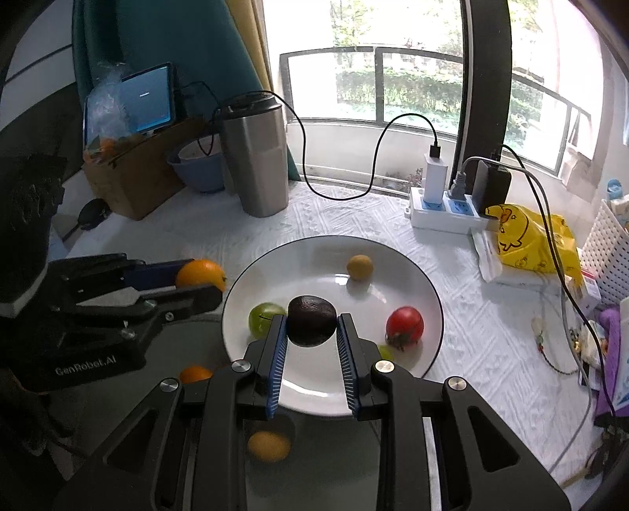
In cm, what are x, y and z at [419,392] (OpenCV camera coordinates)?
(3.7, 4.6, 6.7)

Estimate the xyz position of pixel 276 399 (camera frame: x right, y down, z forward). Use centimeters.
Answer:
(-1.2, 5.1, 7.6)

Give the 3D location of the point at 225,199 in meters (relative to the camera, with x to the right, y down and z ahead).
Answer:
(-0.146, -0.098, 0.390)

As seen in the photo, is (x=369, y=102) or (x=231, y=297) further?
(x=369, y=102)

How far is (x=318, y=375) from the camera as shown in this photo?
0.544ft

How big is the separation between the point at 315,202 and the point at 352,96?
164.8 cm

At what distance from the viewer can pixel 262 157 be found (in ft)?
0.914

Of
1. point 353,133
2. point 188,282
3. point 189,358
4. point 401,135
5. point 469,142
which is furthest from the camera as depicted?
point 353,133

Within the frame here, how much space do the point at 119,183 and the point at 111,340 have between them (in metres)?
0.381

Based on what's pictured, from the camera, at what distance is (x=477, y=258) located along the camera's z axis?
24.2cm

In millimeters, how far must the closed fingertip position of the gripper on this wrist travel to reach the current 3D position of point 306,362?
64

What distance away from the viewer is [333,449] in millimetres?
126

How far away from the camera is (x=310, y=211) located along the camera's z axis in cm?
34.3

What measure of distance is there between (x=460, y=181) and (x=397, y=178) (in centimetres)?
156.2

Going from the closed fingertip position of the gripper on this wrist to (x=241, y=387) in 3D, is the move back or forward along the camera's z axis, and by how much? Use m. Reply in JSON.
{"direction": "back", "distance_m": 0.058}

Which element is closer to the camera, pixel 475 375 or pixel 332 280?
pixel 475 375

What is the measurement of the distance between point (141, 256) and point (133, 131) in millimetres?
250

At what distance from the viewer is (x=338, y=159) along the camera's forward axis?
5.979ft

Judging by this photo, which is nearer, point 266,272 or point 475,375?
point 475,375

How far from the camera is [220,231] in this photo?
1.064 feet

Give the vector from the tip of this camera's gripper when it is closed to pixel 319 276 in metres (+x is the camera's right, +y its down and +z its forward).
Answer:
(0.007, -0.017, 0.112)

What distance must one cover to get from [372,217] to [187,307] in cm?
26.5

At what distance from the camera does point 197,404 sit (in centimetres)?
6.2

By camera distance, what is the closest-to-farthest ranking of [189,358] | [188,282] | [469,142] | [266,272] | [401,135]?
1. [188,282]
2. [189,358]
3. [266,272]
4. [469,142]
5. [401,135]

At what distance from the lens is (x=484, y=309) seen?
191mm

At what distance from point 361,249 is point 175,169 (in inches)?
13.60

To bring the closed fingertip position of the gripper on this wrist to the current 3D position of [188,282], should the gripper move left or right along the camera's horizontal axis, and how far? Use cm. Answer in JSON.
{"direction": "left", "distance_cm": 8.1}
